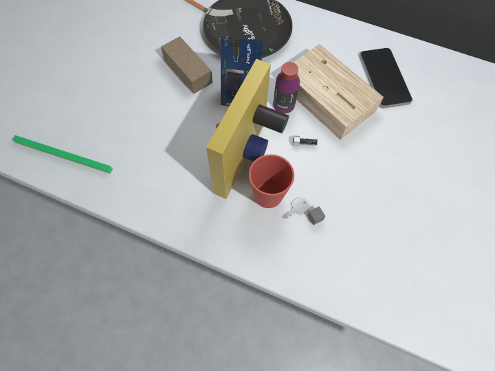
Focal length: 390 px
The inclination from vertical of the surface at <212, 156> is 0°.
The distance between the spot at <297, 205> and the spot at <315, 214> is 39 mm.
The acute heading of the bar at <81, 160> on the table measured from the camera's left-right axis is 19°.
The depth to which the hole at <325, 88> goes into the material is 4 mm.
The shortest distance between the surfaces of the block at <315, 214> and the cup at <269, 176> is 49 mm.
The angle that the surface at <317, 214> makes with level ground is 1°.
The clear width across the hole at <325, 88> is 13 mm.
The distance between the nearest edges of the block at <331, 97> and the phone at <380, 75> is 12 mm.
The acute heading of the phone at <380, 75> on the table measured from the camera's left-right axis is 79°.
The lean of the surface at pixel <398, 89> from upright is 90°.
